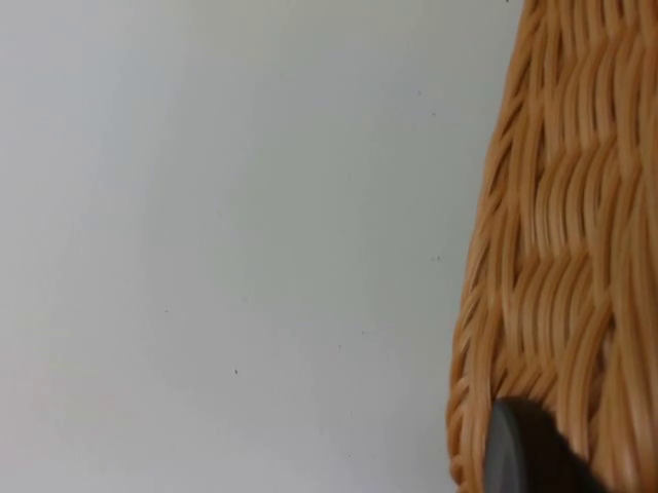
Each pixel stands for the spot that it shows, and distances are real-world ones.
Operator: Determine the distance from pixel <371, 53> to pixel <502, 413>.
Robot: approximately 7 inches
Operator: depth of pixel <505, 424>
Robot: approximately 4 inches
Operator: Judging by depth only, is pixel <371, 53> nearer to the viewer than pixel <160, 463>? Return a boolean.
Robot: false
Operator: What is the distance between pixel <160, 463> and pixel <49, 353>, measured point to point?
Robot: approximately 2 inches
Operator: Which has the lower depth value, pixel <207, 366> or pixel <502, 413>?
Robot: pixel <502, 413>
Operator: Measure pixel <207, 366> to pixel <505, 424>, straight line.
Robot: approximately 5 inches
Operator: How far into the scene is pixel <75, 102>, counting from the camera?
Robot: approximately 8 inches
